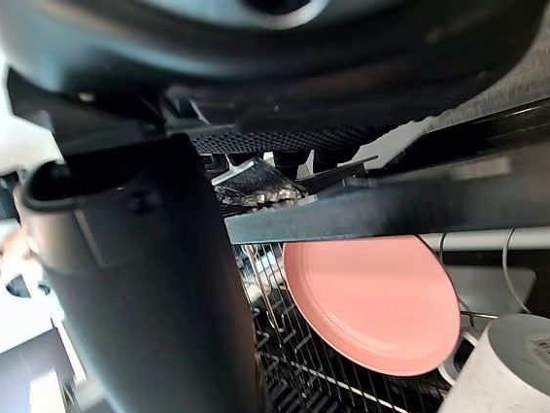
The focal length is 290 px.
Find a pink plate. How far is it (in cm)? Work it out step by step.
Pixel: (377, 296)
Edge pixels: (301, 312), (456, 303)
Apparent size = sqrt((456 - 301)**2 + (312 - 303)**2) = 155 px
True size ~ 16.7 cm
Distance = focal length * true size / apparent size = 290 * 16.7 / 155 = 31.2 cm
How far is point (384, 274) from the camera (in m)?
0.291
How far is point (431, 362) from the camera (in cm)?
27.6
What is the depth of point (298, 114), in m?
0.052
